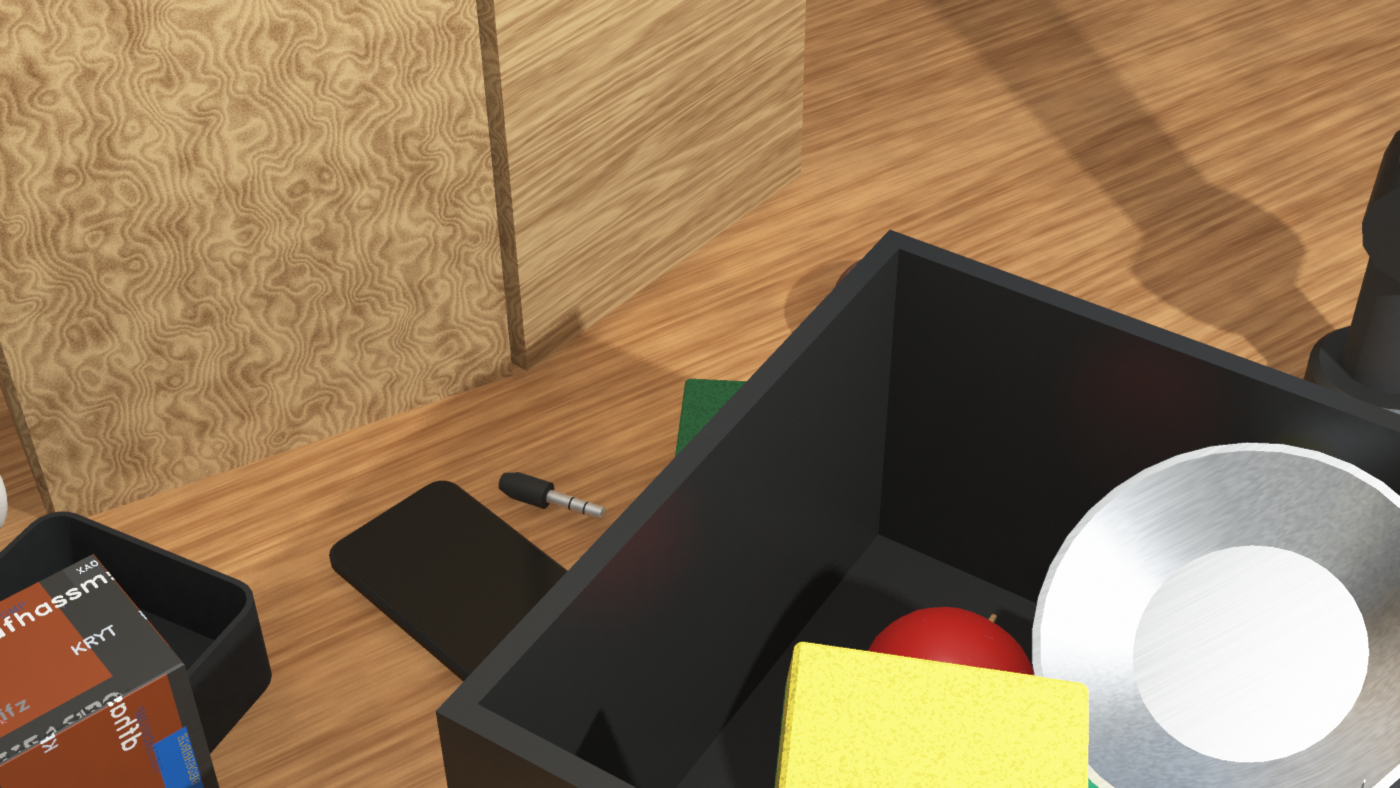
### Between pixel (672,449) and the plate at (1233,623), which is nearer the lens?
the plate at (1233,623)

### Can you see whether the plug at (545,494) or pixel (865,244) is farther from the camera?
pixel (865,244)

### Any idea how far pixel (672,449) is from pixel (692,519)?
24.2 cm

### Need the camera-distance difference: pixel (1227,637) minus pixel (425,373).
-29.4 cm

